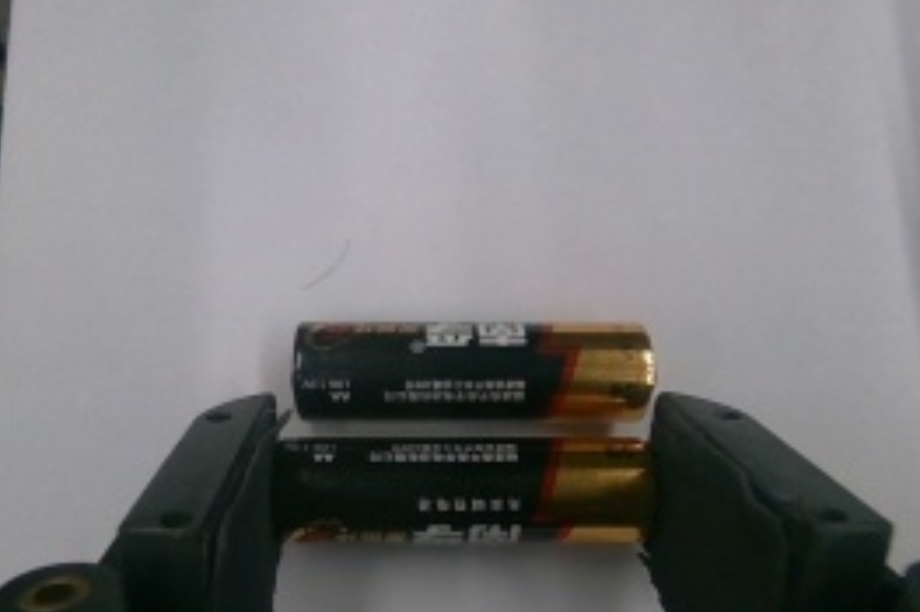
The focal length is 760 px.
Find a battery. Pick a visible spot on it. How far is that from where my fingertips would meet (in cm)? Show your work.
Where the fingertips would meet: pixel (457, 446), depth ≈ 11.2 cm
Battery: pixel (376, 372), depth ≈ 10.3 cm
Ahead = object depth - fingertip depth = 10.3 - 11.2 = -0.9 cm
Right of the fingertips ≈ -1.2 cm
Down from the fingertips ≈ -1.1 cm
Total distance = √(ahead² + right² + down²) = √((-0.9)² + (-1.2)² + (-1.1)²) = 1.9 cm
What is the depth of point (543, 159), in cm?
12.4
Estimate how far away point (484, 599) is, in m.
0.110
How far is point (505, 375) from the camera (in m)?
0.102
